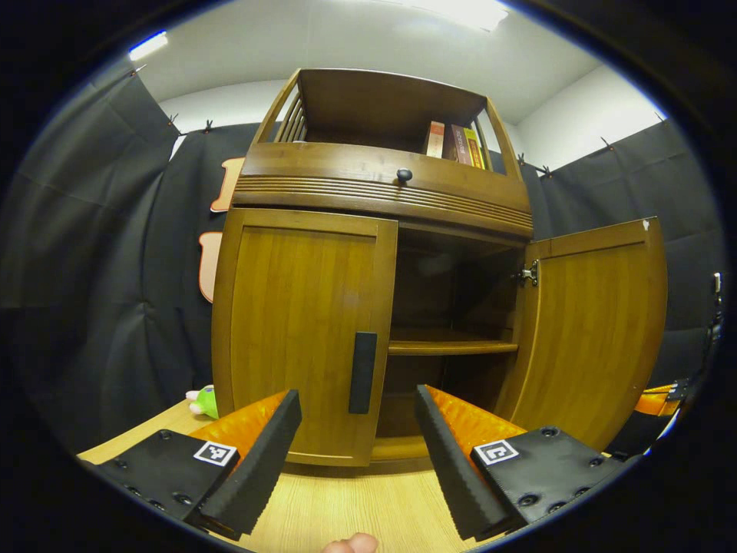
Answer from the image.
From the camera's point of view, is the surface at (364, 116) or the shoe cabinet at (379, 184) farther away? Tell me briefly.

The surface at (364, 116), by depth.

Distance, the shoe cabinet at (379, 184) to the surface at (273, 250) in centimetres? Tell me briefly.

Close to 21.3 centimetres.

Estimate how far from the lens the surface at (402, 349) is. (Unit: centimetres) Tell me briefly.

The surface at (402, 349) sits about 37.9 centimetres away.

